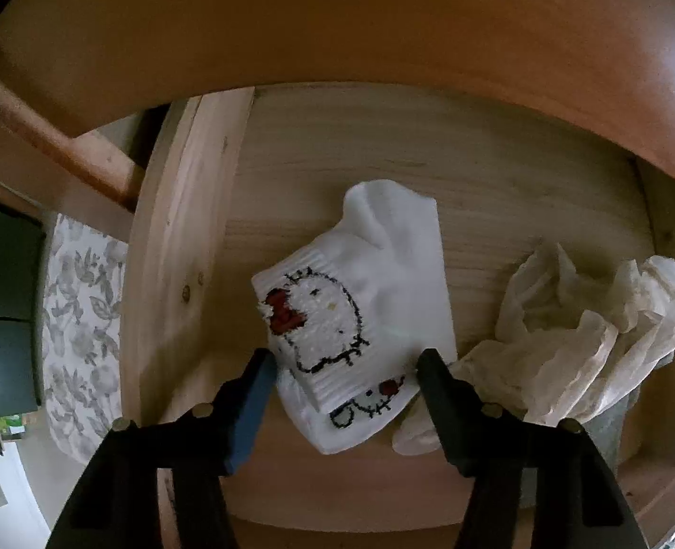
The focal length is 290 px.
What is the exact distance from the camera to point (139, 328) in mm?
81

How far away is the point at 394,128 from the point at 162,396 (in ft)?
0.585

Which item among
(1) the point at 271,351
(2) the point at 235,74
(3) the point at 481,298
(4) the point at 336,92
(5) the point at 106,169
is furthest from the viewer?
(4) the point at 336,92

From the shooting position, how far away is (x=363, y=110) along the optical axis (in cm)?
15.6

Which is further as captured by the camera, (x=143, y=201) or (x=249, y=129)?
(x=249, y=129)

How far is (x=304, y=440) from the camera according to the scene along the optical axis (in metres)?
0.128

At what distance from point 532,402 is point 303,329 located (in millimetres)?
96

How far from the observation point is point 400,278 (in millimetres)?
125

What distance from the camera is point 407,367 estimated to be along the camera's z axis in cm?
11.6

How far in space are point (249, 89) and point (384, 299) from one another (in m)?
0.154

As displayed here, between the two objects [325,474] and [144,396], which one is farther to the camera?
[325,474]

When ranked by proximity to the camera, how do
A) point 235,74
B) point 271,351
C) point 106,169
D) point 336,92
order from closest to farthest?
point 235,74
point 106,169
point 271,351
point 336,92

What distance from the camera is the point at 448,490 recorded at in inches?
4.74

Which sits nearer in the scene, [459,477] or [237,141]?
[459,477]

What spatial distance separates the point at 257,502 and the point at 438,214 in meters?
0.189

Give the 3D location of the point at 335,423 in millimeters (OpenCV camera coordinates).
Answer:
(-1, 62, 111)

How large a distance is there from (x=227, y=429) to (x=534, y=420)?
0.355 feet

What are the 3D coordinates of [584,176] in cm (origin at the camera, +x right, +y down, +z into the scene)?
(18.3, -7.4, 14.9)

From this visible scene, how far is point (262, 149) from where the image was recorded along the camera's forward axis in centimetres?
15.4

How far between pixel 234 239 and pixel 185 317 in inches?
1.96

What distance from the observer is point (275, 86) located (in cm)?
16.0

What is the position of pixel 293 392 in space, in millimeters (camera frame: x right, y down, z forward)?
(-18, 49, 113)

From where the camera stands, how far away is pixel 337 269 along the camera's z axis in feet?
0.403
